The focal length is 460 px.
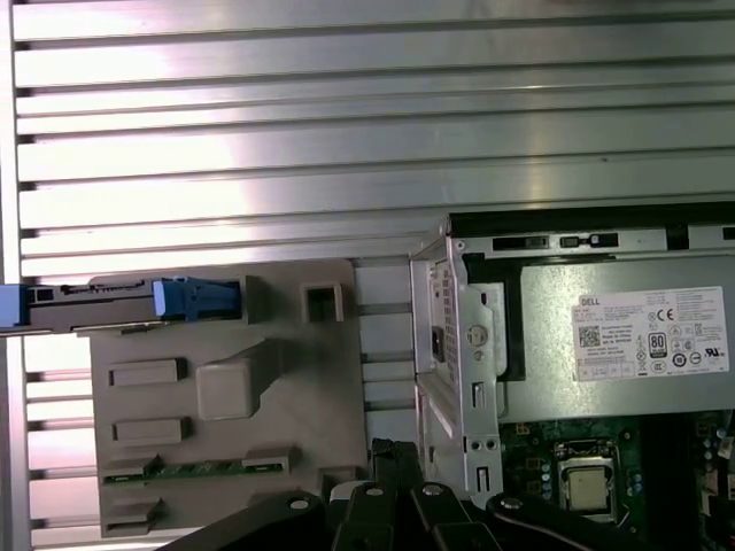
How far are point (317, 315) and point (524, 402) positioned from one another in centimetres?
17.9

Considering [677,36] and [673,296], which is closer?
[673,296]

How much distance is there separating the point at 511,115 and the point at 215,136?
252mm

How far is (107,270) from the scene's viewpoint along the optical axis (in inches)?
14.73

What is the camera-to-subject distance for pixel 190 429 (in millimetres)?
364

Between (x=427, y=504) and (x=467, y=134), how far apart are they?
338 mm

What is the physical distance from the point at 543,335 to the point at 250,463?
0.802ft

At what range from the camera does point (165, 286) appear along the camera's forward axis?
21.3 cm

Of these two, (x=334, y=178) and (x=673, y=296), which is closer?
(x=673, y=296)

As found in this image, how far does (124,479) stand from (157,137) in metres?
0.27

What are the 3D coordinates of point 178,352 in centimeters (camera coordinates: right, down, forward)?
(-15.3, 5.8, 36.5)

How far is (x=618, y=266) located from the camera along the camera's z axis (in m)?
0.22

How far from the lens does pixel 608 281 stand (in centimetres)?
22.2

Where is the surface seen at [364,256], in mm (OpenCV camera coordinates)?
(-3, -20, 379)

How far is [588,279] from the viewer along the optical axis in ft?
0.73

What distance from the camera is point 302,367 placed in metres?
0.37

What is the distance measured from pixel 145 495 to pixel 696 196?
522 mm

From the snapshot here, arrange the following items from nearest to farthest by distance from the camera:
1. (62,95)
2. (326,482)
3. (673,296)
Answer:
(673,296)
(326,482)
(62,95)

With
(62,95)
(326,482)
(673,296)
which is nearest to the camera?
(673,296)

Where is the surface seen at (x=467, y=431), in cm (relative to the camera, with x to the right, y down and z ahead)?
(4.5, 6.8, 20.4)

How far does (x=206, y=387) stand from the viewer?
23.0 centimetres

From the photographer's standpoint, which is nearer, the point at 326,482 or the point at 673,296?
the point at 673,296

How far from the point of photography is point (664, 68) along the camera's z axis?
0.39m
